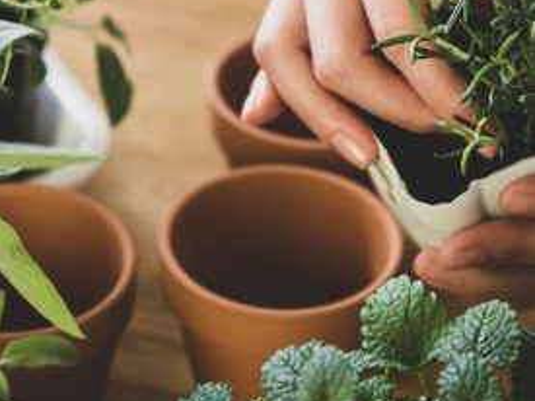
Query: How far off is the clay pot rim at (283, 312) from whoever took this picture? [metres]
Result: 0.720 metres, roughly.
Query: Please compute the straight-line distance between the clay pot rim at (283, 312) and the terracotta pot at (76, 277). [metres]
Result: Roughly 0.106 metres in a straight line.
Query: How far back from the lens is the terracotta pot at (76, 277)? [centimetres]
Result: Approximately 79.2 centimetres.
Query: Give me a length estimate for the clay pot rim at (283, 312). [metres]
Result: close to 0.089 metres
